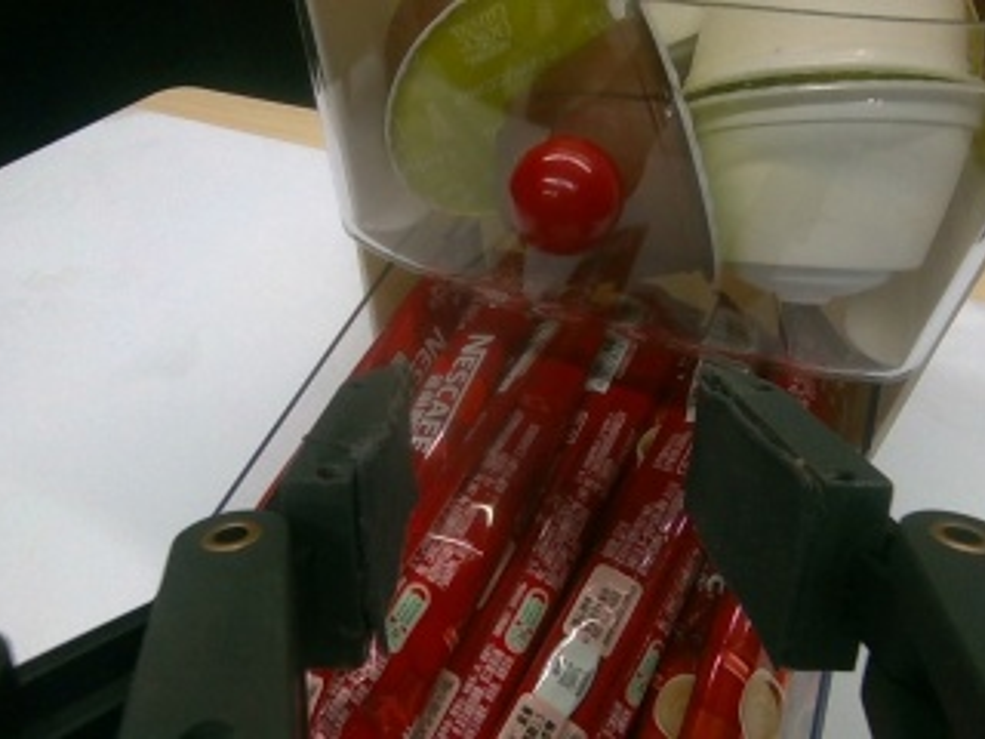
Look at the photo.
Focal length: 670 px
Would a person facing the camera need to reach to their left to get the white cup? yes
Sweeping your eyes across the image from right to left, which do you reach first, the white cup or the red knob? the white cup
